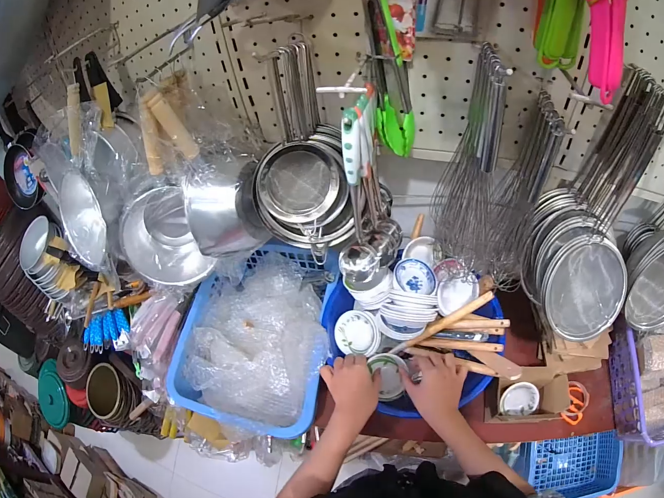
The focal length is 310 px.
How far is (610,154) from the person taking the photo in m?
0.300

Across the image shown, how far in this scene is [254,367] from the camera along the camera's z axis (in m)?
0.590

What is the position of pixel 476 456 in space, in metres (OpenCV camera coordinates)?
(0.194, 0.306, 0.345)

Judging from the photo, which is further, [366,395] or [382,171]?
[382,171]

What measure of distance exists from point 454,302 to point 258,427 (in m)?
0.420

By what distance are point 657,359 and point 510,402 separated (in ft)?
1.129

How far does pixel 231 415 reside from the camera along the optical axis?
48.4 centimetres

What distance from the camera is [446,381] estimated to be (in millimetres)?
429

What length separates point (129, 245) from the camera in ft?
1.430

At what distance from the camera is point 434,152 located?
0.458 m

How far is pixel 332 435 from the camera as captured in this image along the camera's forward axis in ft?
1.363

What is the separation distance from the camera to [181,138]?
1.244 ft

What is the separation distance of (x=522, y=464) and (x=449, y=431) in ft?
2.136

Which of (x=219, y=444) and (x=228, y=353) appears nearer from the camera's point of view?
(x=228, y=353)

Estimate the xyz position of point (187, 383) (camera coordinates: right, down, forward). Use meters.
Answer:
(-0.309, 0.273, 0.557)

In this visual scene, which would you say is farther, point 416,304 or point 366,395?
point 416,304

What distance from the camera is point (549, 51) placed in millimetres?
188

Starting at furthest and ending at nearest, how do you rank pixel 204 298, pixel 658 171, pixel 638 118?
pixel 204 298 → pixel 658 171 → pixel 638 118

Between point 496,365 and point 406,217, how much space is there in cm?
34.5

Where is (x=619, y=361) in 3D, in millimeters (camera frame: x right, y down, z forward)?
(655, 277, 465)

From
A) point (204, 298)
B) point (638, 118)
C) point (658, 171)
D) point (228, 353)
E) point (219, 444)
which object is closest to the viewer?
point (638, 118)

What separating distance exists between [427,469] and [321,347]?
0.995 ft

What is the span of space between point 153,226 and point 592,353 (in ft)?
3.007
